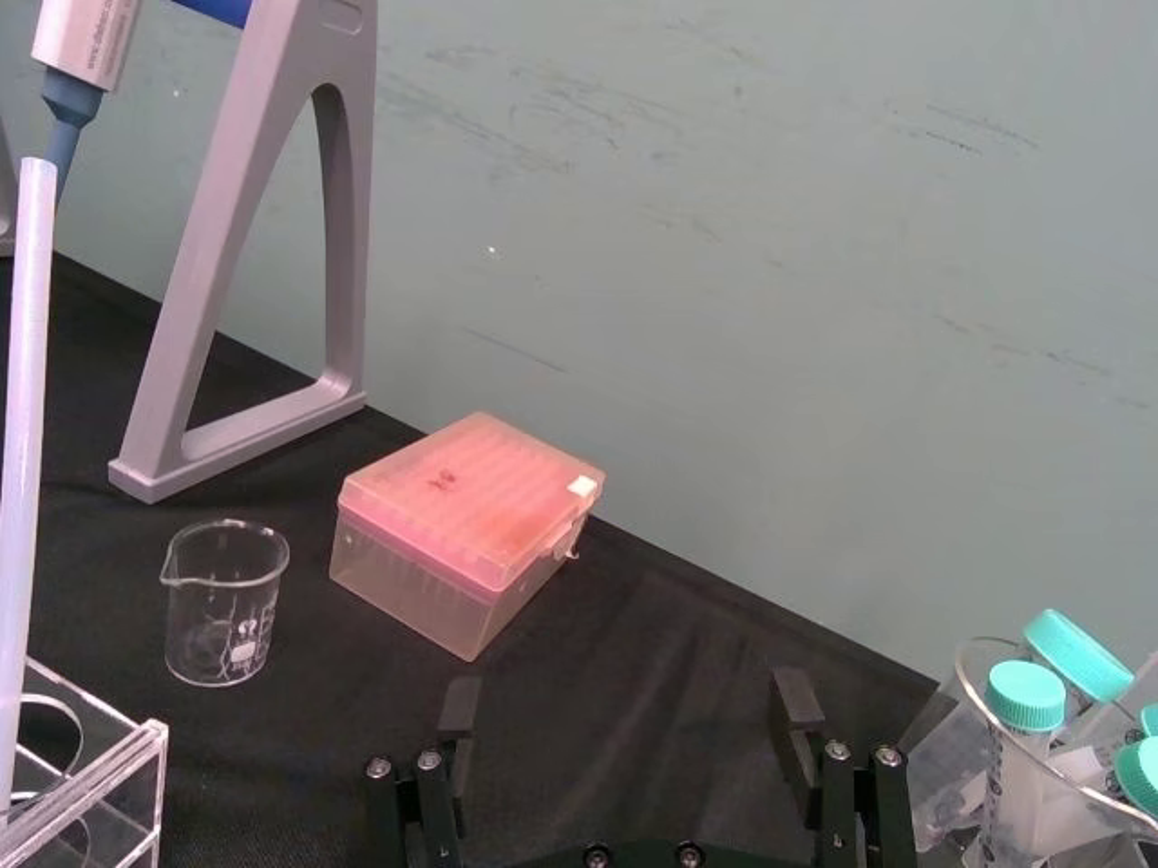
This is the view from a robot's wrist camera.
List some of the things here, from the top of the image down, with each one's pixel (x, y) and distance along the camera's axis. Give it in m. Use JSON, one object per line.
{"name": "gray pipette stand", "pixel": [290, 51], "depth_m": 0.284}
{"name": "white plastic tube", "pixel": [37, 192], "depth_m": 0.160}
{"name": "gray pipette stand", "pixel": [8, 212], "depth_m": 0.485}
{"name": "pink pipette tip box", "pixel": [451, 534], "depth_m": 0.291}
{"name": "small glass beaker", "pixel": [221, 577], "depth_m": 0.265}
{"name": "white plastic tube", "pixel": [947, 778], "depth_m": 0.240}
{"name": "white plastic tube", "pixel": [1014, 801], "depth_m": 0.222}
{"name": "small glass beaker", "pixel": [1075, 812], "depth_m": 0.210}
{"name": "white plastic tube", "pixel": [1070, 820], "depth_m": 0.212}

